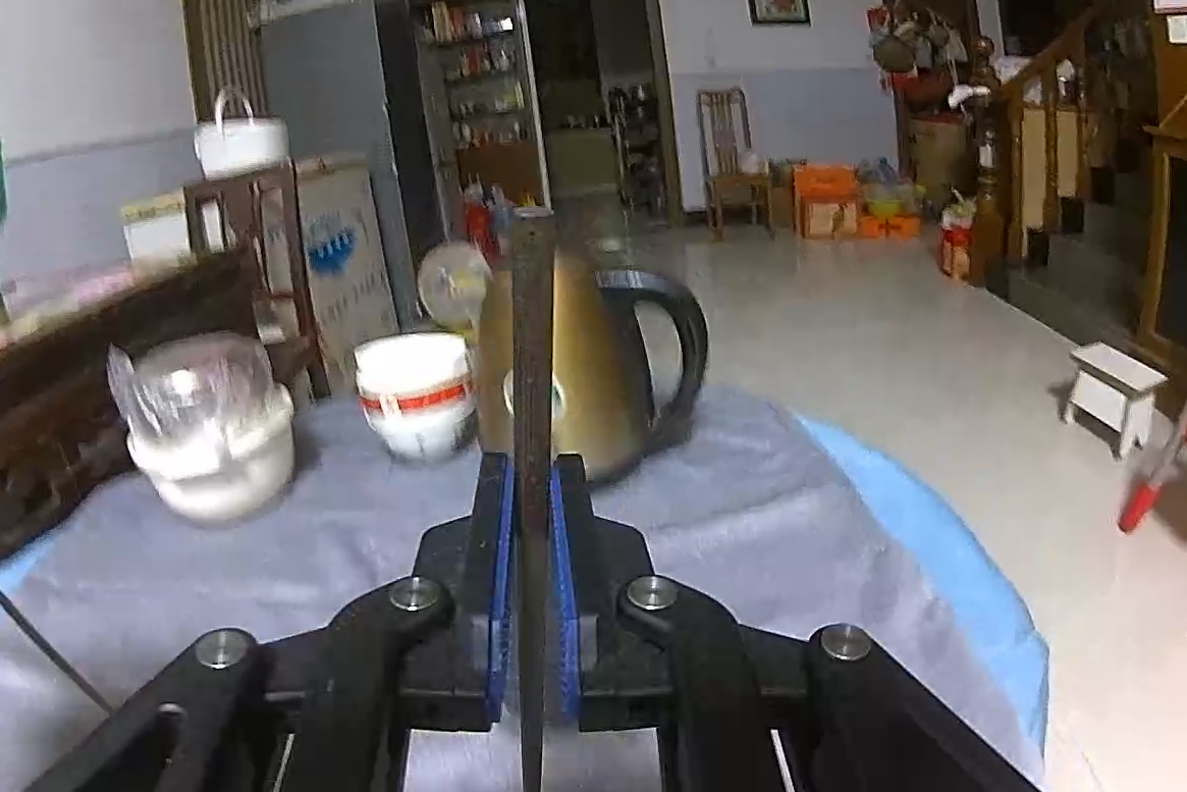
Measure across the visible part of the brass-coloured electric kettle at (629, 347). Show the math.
True span ~ 17.5 cm
Opposite edges: (628, 467), (631, 270)
Span in the image = sqrt((631 - 628)**2 + (467 - 270)**2) = 197 px
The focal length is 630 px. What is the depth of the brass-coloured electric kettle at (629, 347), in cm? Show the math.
Depth = focal length * true span / span in the image = 630 * 17.5 / 197 = 56.0 cm
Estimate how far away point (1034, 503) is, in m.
1.093
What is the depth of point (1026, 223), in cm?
228.8
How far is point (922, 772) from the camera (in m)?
0.042
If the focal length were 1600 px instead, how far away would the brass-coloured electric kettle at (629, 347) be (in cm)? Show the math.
Depth = focal length * true span / span in the image = 1600 * 17.5 / 197 = 142.1 cm
